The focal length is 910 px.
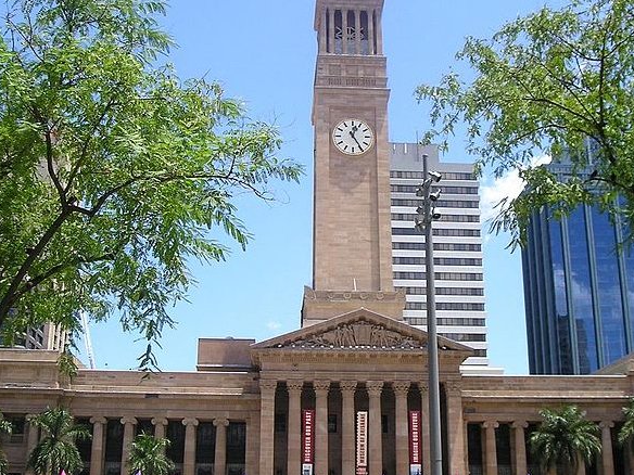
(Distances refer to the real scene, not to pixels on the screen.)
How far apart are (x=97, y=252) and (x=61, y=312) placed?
210 cm

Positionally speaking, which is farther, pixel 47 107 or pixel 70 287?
pixel 70 287

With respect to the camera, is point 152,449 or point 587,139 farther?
point 152,449

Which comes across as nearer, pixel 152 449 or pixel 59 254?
pixel 59 254

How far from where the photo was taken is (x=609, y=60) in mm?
17461

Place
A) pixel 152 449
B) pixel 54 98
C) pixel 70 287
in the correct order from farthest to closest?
pixel 152 449 → pixel 70 287 → pixel 54 98

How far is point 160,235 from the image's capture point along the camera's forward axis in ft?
59.6

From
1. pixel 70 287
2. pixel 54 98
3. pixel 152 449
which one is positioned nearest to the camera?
pixel 54 98

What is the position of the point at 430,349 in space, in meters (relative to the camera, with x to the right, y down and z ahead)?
(2.85, 2.82, 22.96)

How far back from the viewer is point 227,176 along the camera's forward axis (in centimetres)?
1817

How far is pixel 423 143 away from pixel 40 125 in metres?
9.20

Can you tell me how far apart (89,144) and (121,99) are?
1.07 meters

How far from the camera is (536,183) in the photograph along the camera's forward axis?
1825cm

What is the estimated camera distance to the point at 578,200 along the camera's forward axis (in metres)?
18.1

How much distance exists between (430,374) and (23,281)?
10004 millimetres

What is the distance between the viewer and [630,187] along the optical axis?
54.9 ft

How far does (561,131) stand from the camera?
18.4 metres

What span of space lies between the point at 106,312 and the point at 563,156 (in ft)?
33.7

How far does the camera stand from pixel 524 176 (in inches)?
731

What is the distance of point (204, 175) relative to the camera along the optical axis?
17.6 m

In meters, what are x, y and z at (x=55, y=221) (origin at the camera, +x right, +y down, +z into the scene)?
(-5.04, -0.31, 17.69)

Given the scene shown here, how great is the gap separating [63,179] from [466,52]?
9.03 m

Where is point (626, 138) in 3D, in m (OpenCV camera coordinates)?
(5.69, -1.82, 16.68)
